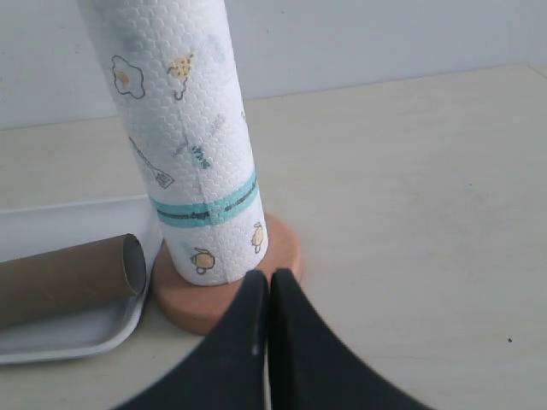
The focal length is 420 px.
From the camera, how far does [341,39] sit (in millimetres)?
623

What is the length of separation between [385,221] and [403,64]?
0.345m

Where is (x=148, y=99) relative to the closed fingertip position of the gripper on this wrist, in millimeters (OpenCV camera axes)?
(-65, -78, 103)

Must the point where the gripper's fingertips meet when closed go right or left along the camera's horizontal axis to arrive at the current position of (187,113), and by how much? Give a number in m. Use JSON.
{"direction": "left", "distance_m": 0.046}

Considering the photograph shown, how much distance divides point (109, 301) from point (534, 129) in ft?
1.615

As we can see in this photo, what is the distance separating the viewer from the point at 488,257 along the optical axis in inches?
13.68

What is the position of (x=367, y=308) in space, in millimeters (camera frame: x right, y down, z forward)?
(72, 92, 322)

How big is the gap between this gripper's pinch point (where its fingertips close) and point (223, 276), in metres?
0.207

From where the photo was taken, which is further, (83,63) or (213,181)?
(83,63)

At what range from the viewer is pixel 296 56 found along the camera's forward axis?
637 mm

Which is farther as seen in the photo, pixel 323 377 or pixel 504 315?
pixel 504 315

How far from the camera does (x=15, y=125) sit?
0.699 metres

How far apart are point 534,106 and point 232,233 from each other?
18.01 inches

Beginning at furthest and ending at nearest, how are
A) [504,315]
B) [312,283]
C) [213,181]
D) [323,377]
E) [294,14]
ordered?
[294,14], [312,283], [504,315], [213,181], [323,377]

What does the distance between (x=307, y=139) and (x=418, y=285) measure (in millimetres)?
266

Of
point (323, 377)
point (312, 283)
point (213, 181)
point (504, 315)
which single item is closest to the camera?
point (323, 377)

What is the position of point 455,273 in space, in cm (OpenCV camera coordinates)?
(14.5, 6.9, 33.8)

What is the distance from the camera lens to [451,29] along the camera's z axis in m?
0.617

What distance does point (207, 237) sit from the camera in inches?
11.46

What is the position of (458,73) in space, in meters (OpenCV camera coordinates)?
(0.286, -0.175, 0.654)

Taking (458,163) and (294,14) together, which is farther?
(294,14)

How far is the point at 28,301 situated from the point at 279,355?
0.304 meters

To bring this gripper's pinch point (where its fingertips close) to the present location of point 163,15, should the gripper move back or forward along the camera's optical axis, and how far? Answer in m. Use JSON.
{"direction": "forward", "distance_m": 0.078}

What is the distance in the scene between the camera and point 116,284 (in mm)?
318

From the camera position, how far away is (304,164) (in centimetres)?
50.1

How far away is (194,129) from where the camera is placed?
237 mm

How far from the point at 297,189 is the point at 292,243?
11.4cm
